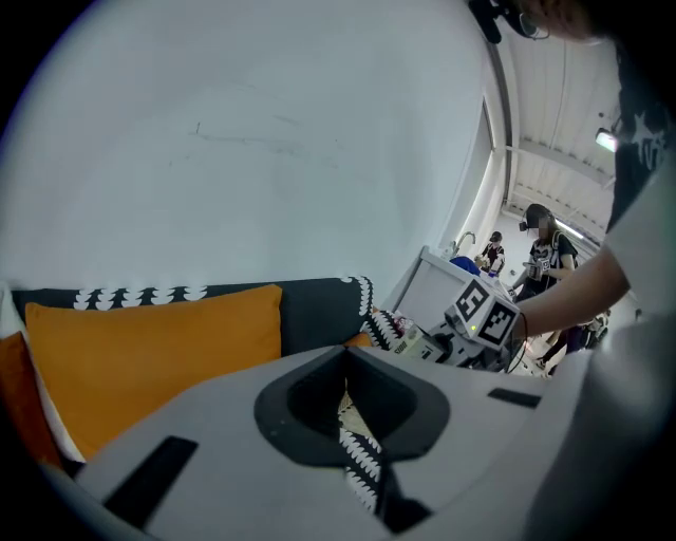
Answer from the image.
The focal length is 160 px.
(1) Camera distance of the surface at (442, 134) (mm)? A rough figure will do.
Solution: 485 mm
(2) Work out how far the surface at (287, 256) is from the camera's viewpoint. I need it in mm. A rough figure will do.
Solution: 377 mm
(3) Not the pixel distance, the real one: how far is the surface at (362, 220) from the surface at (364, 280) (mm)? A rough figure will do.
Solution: 210 mm
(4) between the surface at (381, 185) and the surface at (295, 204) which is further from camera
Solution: the surface at (381, 185)
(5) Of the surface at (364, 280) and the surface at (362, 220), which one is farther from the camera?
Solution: the surface at (364, 280)
